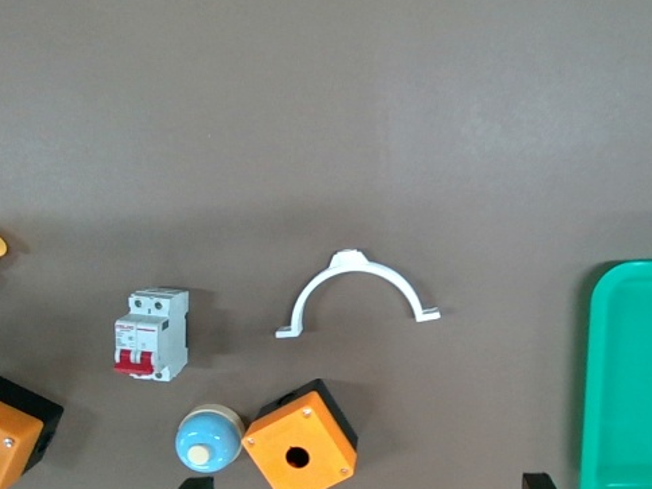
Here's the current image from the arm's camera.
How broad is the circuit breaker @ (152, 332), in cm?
6.0
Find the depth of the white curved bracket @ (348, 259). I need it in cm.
46.5
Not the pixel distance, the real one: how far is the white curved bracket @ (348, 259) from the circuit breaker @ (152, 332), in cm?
17.4
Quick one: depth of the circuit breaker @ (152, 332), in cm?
43.0
